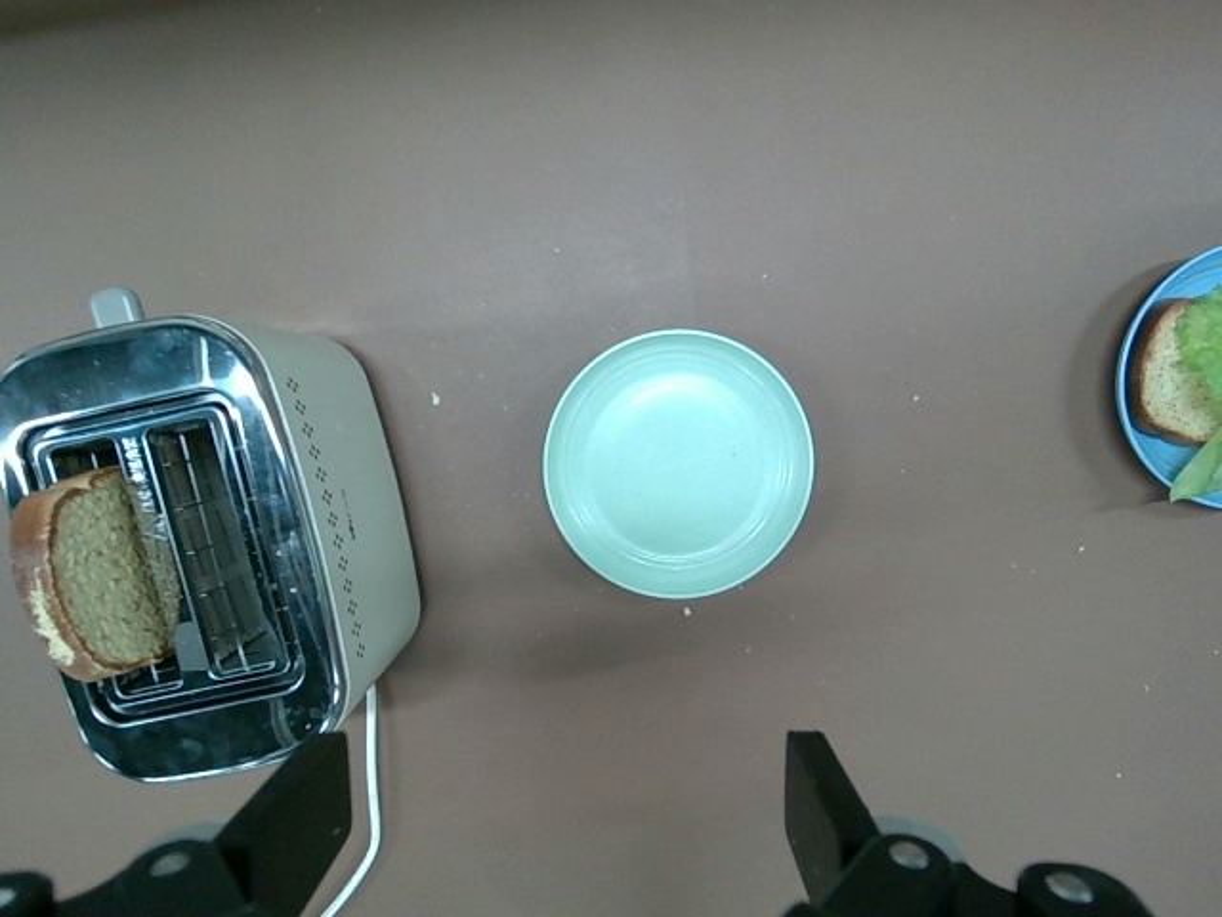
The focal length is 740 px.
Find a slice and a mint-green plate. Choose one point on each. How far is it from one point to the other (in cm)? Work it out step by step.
Slice: pixel (96, 581), depth ≈ 36.7 cm
Mint-green plate: pixel (680, 447), depth ≈ 55.8 cm
Offset across the image ≈ 31.7 cm
Depth offset = 55.8 - 36.7 = 19.1 cm
Distance = √(offset across the image² + depth offset²) = √(31.7² + 19.1²) = 37.0 cm
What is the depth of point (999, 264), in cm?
55.0
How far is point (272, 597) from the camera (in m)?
0.39
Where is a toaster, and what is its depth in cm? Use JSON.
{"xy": [243, 434], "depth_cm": 38.1}
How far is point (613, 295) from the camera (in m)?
0.55
